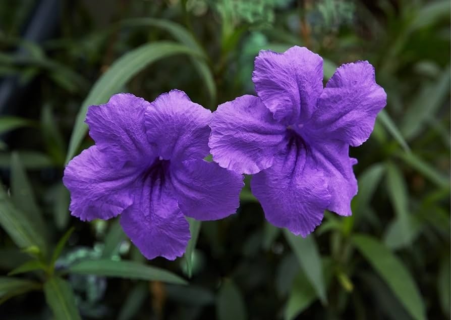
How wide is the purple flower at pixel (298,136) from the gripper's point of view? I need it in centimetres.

4.7 cm

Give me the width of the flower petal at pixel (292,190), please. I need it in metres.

Approximately 0.020 m.

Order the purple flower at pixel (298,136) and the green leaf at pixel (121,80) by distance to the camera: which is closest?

The nearer one is the purple flower.

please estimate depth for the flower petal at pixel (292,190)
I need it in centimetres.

I'd estimate 20.7 cm.

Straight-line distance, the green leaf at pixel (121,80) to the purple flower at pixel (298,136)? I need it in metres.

Roughly 0.071 m in a straight line.

